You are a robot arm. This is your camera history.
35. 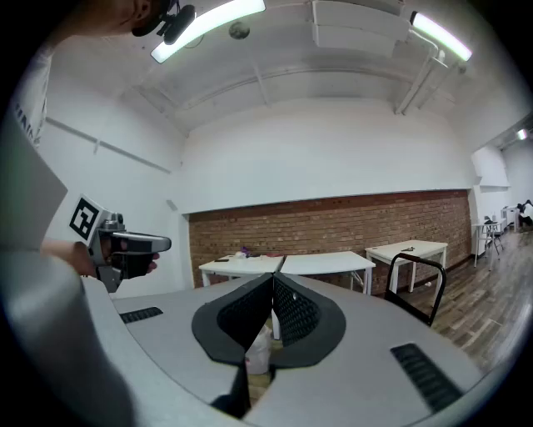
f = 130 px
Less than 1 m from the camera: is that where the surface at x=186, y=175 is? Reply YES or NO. NO
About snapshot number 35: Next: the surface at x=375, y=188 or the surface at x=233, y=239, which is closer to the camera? the surface at x=375, y=188
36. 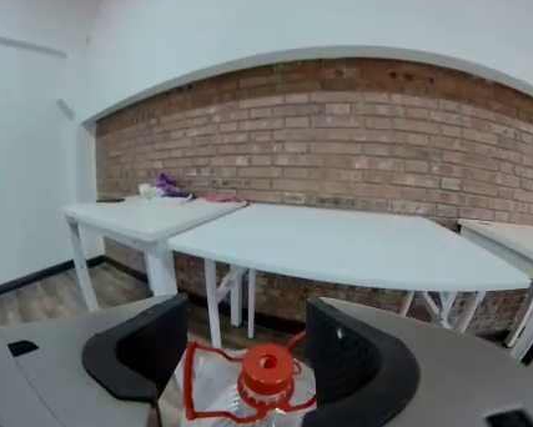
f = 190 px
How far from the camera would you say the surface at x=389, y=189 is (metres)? 0.76 m
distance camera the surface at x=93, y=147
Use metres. 1.32 m
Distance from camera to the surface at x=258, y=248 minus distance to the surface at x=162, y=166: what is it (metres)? -0.70 m
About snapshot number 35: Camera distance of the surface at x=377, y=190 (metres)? 1.24 m
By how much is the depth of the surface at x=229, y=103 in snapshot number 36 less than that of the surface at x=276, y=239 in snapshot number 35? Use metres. 0.71 m
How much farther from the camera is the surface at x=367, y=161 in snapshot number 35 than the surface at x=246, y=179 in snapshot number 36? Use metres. 0.35 m
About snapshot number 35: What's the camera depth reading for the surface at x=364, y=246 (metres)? 1.32 m
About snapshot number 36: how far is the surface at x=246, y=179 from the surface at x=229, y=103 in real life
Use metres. 0.42 m
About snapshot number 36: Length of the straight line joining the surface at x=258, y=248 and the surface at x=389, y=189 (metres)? 0.69 m
